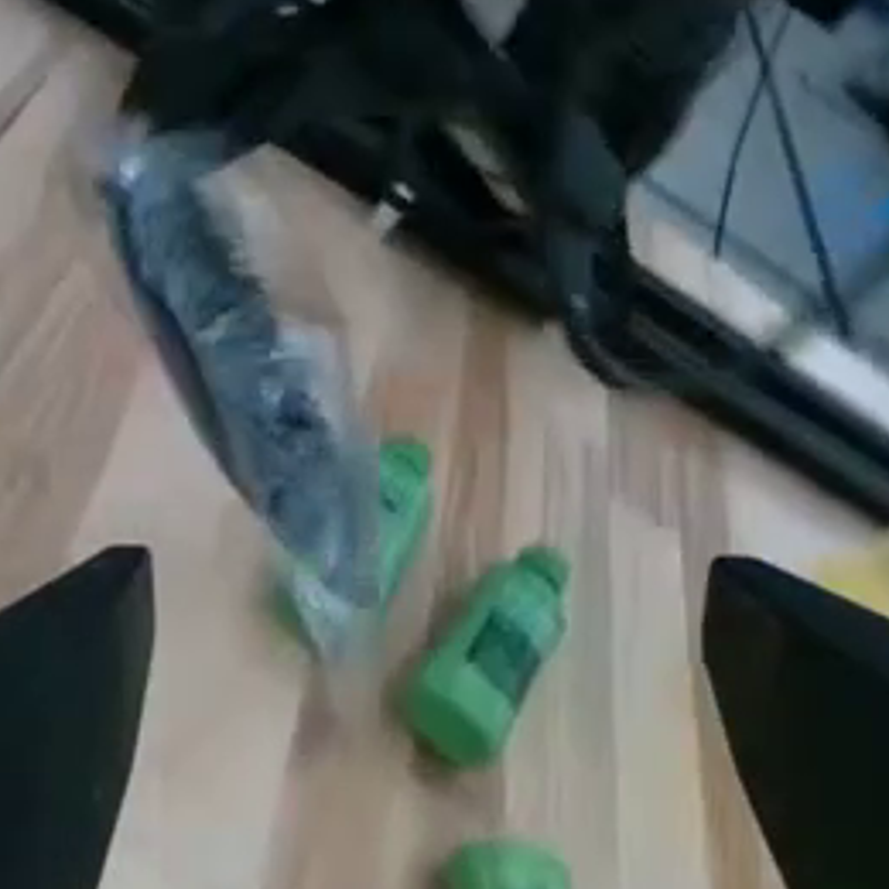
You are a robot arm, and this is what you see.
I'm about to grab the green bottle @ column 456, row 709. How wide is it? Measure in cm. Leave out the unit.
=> 3.2
